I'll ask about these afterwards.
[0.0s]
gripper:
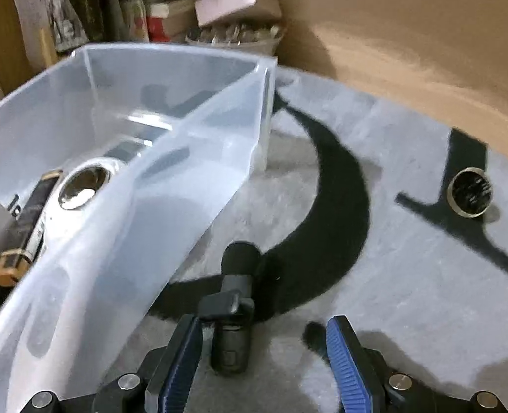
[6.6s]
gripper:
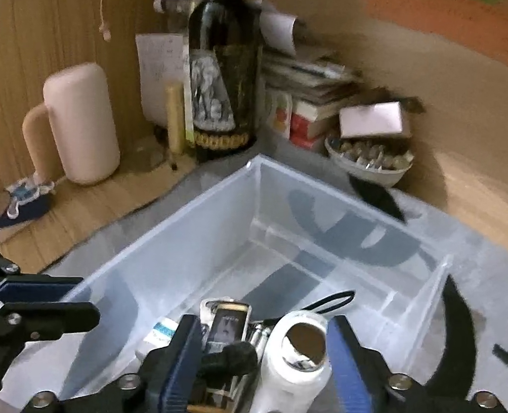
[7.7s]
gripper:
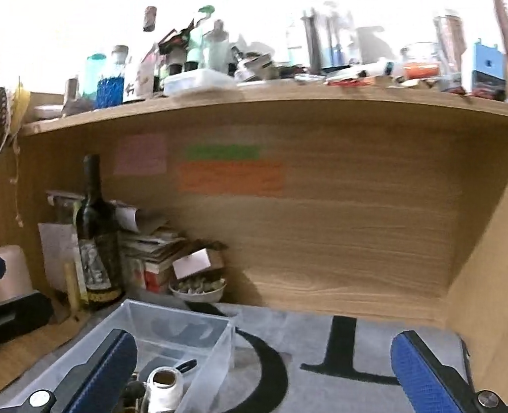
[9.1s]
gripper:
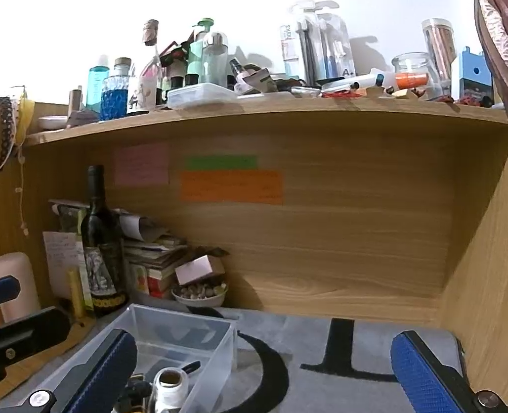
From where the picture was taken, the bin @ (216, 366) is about 308 mm away.
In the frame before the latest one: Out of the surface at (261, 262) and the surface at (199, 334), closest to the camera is the surface at (199, 334).
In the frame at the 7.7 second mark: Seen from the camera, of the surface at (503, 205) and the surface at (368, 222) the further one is the surface at (368, 222).
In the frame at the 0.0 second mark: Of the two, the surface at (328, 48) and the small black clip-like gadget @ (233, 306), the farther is the surface at (328, 48).
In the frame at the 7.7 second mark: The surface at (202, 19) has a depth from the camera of 465 mm.
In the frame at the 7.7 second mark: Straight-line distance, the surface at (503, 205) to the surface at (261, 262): 424 mm.
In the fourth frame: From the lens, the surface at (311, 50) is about 465 mm away.
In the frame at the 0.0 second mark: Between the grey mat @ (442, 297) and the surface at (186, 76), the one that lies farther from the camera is the surface at (186, 76).
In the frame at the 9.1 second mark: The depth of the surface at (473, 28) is 377 mm.
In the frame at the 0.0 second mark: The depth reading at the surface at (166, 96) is 196 mm.
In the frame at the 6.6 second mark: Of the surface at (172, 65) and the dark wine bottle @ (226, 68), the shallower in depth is the dark wine bottle @ (226, 68).
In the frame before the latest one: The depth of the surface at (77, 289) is 507 mm.
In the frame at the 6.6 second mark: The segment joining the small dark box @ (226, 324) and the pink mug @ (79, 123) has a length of 291 mm.
